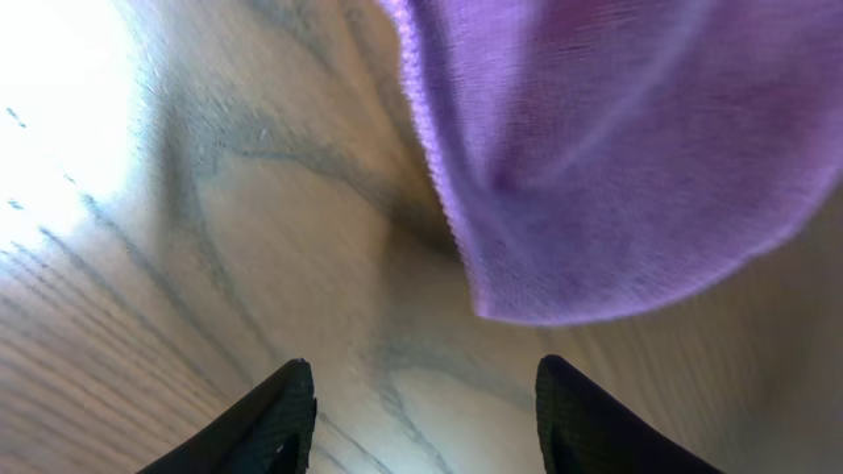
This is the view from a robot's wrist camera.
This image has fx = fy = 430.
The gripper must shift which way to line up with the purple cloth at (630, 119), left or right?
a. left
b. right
b
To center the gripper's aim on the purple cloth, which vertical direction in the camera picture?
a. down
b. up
b
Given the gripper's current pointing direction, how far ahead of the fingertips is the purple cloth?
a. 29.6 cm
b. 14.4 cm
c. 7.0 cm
c
